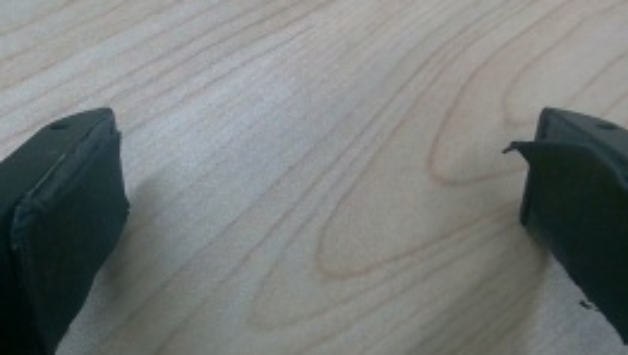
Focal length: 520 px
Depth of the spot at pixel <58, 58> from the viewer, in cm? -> around 11.3 centimeters
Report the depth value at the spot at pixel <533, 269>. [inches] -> around 4.0 inches
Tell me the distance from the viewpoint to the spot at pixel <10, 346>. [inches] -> around 2.5 inches
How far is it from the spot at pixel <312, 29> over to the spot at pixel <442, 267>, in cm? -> around 6.0 centimeters
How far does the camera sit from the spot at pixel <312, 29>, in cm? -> around 11.9 centimeters
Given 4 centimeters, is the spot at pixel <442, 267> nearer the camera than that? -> no
